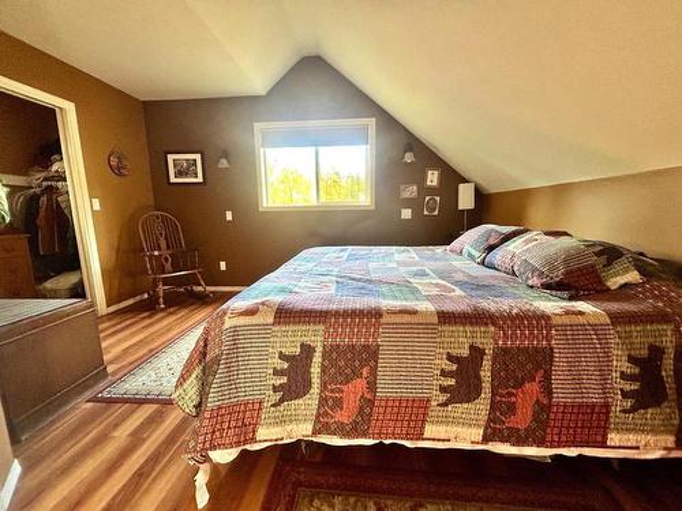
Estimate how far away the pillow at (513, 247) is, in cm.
168.5
